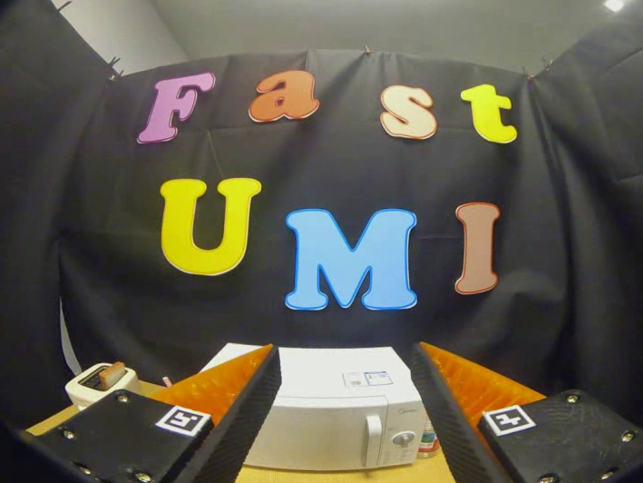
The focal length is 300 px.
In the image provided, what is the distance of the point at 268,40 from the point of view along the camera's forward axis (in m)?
1.630

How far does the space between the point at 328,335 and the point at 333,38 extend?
2.044m

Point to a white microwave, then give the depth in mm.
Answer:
(336, 423), 372 mm

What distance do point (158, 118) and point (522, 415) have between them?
110.7 cm

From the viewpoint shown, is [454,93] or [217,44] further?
[217,44]

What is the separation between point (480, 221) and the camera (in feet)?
2.428

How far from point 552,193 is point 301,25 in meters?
1.932

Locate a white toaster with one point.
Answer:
(102, 383)

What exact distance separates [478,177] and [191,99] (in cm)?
95.8

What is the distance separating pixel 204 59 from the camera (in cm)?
85.5

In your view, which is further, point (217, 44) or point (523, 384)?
point (217, 44)

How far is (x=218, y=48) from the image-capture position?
5.531 feet

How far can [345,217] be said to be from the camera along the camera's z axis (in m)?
0.754

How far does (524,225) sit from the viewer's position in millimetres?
726

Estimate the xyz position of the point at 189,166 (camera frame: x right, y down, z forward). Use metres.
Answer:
(-0.395, -0.246, 0.791)

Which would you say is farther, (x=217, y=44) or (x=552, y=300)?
(x=217, y=44)

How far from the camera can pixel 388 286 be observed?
73.0cm

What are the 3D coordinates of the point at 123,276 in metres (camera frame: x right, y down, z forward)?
(-0.595, 0.124, 0.742)

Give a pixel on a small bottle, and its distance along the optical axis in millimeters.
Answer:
(429,439), 374 millimeters

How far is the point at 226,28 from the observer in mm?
1541
